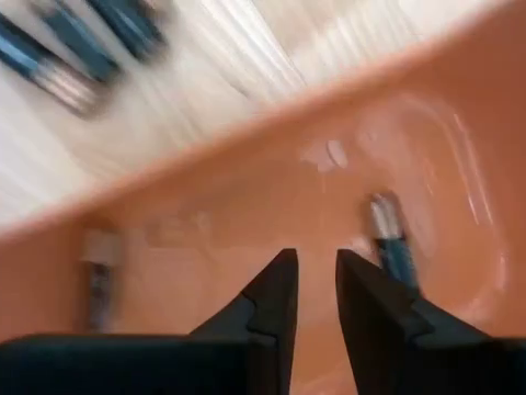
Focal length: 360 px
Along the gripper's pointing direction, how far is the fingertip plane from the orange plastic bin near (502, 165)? Approx. 4.4 cm.
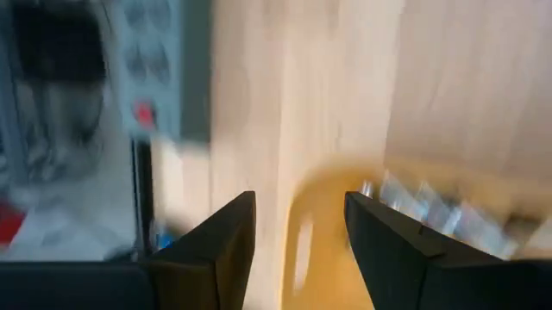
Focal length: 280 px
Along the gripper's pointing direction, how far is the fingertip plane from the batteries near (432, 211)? Approx. 6.6 cm.
